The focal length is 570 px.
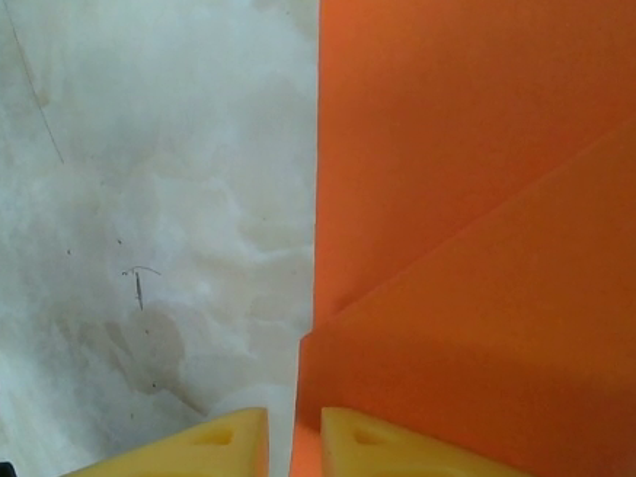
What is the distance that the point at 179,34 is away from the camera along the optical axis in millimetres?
110

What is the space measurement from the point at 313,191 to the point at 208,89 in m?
0.031

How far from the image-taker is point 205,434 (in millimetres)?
80

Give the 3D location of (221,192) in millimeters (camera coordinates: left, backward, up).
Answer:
(19, -114, 9)

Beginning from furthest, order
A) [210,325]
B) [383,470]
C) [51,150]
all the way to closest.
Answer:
1. [51,150]
2. [210,325]
3. [383,470]

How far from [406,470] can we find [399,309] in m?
0.020

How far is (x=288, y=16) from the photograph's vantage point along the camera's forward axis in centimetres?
9.2

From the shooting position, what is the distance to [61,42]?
0.141 m

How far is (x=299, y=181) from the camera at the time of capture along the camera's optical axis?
10.0 cm

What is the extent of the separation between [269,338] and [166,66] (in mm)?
60

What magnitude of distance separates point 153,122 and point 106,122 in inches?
0.79

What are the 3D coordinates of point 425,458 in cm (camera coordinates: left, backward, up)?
(-1.3, -7.3, -2.8)

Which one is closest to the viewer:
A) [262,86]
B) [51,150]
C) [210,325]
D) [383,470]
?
[383,470]

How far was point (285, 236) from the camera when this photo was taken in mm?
106

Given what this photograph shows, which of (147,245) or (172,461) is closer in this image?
(172,461)

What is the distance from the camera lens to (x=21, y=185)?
181 millimetres

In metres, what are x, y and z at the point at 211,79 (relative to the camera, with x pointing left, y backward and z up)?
(0.020, -0.108, 0.031)

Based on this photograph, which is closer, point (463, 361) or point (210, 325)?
point (463, 361)

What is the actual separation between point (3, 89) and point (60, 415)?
11.9 cm

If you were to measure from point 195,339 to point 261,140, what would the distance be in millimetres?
55

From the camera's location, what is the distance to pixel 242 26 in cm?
9.9

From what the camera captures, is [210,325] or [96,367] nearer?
[210,325]

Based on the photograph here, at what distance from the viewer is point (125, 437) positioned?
6.89 inches
